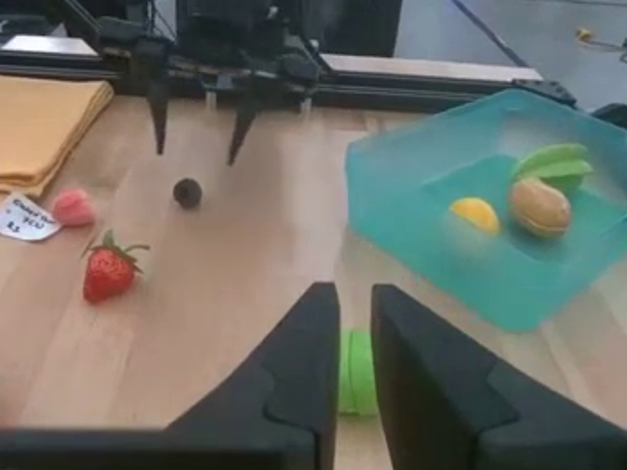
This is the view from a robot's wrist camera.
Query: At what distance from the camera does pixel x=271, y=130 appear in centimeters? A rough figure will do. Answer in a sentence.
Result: Along the camera's viewing axis, pixel x=271, y=130 is 63 cm out.
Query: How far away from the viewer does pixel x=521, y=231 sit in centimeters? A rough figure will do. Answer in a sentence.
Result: The z-distance from the camera to pixel x=521, y=231 is 50 cm.
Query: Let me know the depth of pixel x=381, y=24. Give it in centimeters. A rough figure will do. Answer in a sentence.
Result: The photo places pixel x=381, y=24 at a depth of 254 cm.
